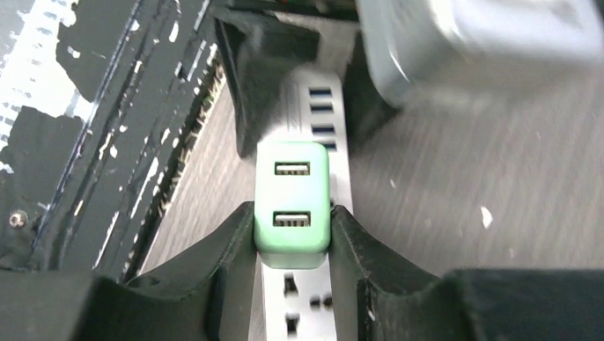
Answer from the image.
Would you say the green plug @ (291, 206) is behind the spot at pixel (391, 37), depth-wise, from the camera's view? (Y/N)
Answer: Y
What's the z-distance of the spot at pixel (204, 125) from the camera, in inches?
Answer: 9.7 inches
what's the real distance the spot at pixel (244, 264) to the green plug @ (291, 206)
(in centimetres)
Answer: 2.7 centimetres
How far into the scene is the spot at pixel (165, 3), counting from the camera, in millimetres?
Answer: 252 millimetres
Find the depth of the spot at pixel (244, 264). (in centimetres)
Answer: 10.6 centimetres
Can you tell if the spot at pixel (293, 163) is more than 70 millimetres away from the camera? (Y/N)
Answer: Y
